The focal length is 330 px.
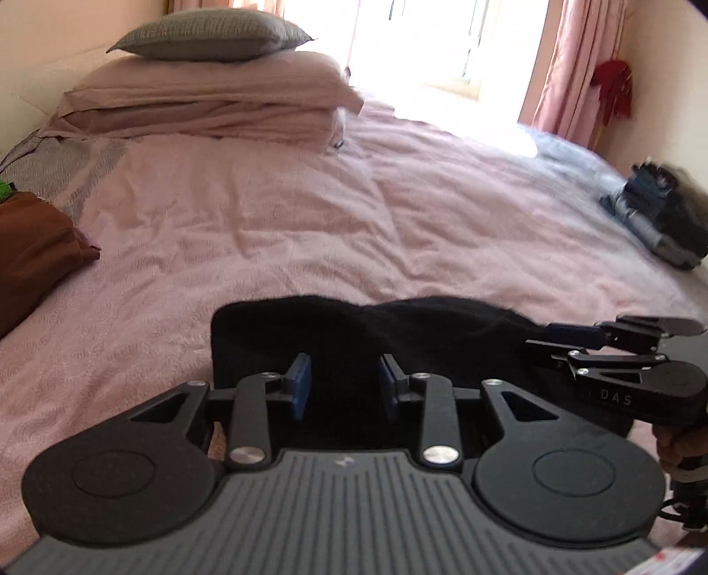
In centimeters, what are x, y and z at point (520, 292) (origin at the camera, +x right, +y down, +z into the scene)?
(20.6, 0.8, 35.4)

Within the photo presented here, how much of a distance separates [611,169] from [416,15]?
1.726 m

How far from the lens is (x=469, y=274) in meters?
0.374

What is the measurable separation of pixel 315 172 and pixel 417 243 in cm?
20.1

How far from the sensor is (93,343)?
21.1cm

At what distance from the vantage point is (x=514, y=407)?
3.16 inches

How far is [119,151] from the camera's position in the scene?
1.543 ft

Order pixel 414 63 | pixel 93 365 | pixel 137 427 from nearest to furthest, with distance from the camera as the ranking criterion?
pixel 137 427 → pixel 93 365 → pixel 414 63

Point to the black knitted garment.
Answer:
(398, 336)

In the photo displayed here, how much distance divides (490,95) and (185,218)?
8.205 ft

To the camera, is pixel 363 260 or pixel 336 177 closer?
pixel 363 260

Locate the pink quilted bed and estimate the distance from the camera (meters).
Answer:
[266,221], 0.394 meters

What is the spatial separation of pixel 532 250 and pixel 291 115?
0.493m

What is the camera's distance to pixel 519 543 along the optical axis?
0.036 meters

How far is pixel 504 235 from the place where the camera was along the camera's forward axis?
467 millimetres

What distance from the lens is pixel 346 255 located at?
350 mm

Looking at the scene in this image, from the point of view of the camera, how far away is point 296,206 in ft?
1.382

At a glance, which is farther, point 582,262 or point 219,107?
point 219,107

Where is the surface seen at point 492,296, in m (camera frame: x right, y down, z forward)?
(0.163, 0.012, 0.344)
